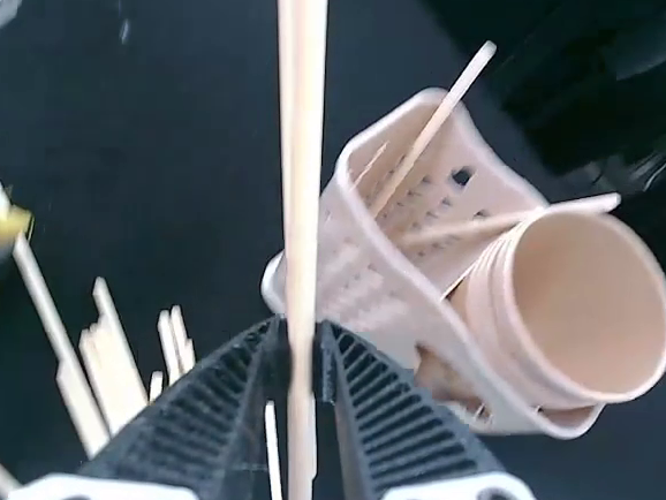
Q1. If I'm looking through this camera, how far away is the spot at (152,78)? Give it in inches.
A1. 14.1 in

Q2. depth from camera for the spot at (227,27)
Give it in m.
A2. 0.387 m

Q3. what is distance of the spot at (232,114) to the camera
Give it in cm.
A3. 36.8 cm

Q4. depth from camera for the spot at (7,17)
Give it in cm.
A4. 33.9 cm

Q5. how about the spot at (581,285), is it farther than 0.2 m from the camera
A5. yes

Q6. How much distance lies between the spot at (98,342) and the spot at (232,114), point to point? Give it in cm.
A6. 17.5 cm

